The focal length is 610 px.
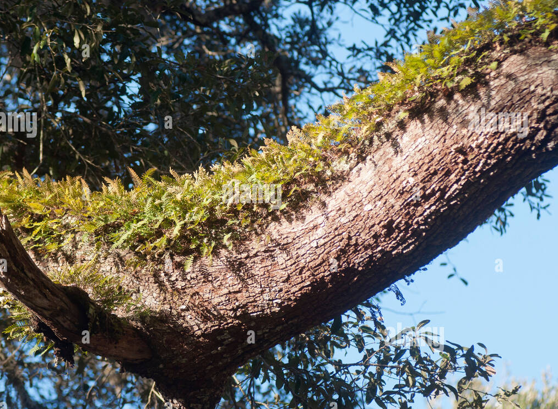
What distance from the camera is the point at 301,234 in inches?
144

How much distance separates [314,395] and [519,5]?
3394 mm

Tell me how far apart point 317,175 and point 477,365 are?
2302 millimetres

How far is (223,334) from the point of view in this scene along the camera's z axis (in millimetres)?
3696

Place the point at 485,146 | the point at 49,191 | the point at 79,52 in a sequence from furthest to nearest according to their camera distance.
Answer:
the point at 79,52
the point at 49,191
the point at 485,146

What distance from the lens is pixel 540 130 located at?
11.1 ft

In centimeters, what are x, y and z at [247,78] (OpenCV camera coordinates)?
(-31, -123, 598)

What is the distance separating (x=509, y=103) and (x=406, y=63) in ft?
2.09

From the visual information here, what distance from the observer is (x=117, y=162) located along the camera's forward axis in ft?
20.4

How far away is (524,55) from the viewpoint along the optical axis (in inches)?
139

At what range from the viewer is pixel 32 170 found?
248 inches

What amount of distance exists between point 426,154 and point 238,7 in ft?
16.9

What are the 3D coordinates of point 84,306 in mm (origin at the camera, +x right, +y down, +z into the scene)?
(-1112, 586, 3430)

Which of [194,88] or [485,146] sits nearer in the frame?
[485,146]

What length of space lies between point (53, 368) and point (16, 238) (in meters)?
4.67

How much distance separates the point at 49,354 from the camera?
7276 millimetres

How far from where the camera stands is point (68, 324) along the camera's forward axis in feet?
11.1

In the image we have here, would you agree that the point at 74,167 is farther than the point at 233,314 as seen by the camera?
Yes

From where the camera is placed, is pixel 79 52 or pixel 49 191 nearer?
pixel 49 191

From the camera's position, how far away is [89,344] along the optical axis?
349 cm

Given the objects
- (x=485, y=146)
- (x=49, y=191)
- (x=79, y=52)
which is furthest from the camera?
(x=79, y=52)

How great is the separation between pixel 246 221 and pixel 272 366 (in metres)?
1.91

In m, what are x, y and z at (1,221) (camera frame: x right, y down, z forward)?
(-1.39, 0.08, 3.01)
